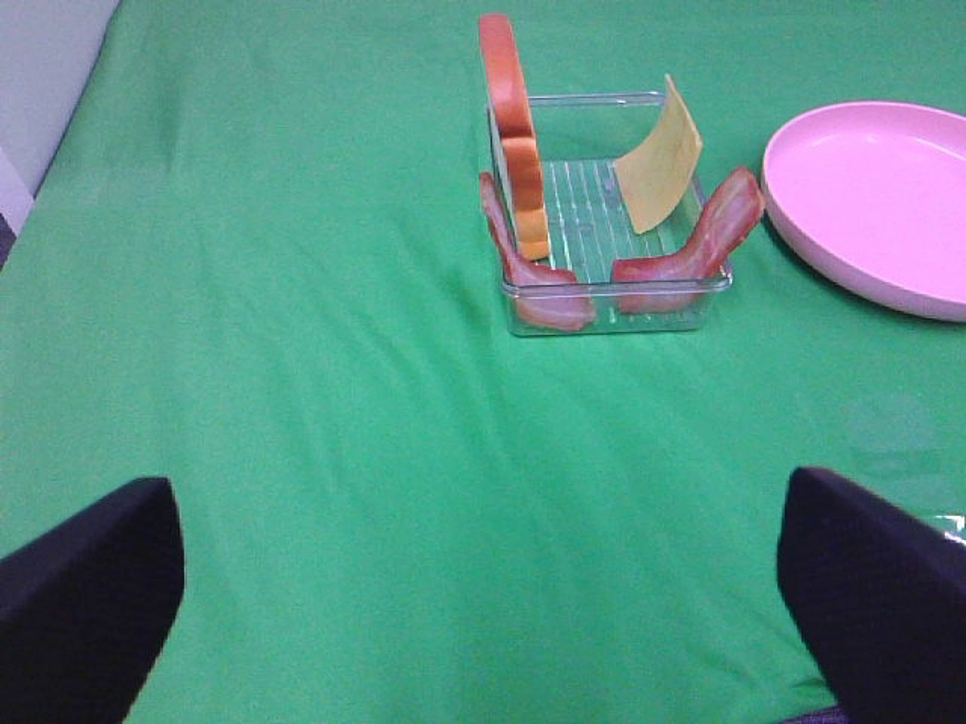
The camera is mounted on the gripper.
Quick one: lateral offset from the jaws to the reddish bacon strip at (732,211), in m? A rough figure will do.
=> Approximately 0.15 m to the right.
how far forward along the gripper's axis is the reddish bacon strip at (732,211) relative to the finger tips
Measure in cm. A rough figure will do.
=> Something like 32 cm.
